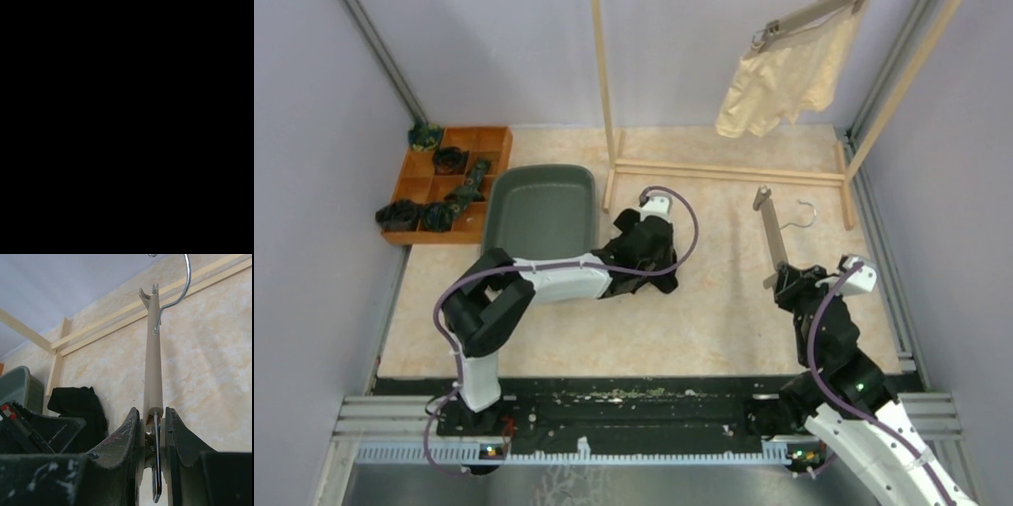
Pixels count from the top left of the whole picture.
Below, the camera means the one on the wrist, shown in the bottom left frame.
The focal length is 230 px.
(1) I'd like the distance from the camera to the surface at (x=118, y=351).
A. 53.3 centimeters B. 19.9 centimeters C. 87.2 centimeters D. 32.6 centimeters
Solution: A
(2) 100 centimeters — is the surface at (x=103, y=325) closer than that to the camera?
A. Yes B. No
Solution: A
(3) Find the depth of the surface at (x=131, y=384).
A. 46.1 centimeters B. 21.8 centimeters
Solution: A
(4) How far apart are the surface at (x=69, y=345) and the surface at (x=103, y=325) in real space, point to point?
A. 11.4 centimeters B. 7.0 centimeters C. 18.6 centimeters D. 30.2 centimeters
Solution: A
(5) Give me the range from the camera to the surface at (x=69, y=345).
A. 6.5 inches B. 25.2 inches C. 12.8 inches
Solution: B
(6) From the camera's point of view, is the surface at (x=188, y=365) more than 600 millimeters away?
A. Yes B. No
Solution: B
